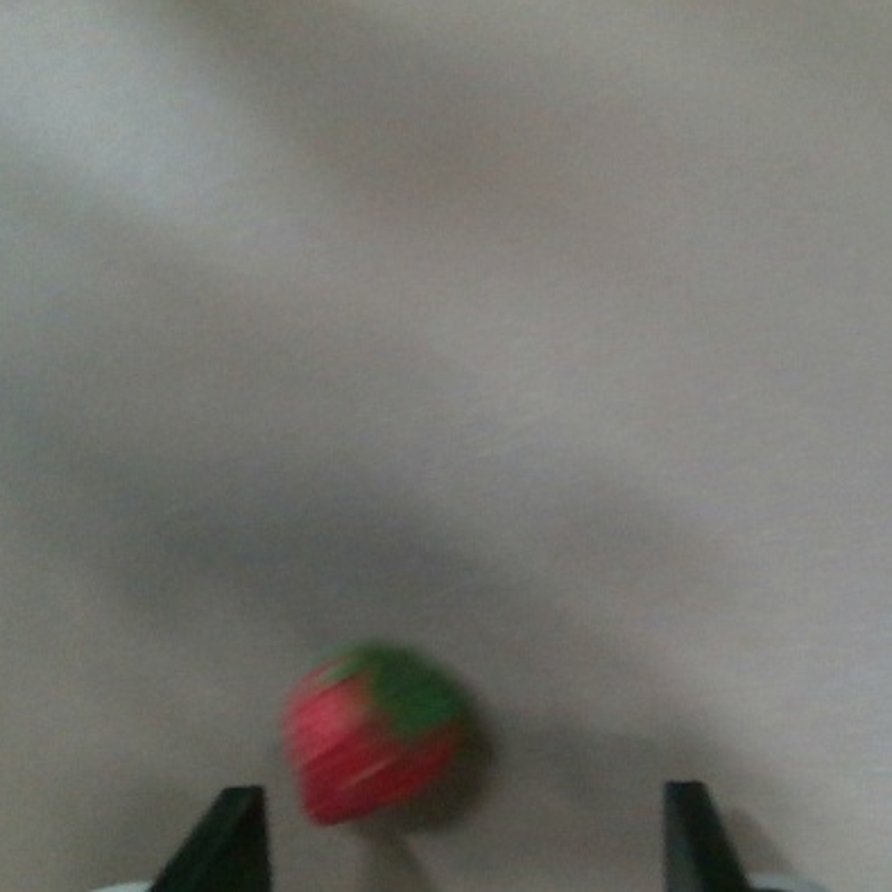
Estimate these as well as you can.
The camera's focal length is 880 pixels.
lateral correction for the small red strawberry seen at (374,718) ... left
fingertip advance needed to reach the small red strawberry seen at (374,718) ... 0.008 metres
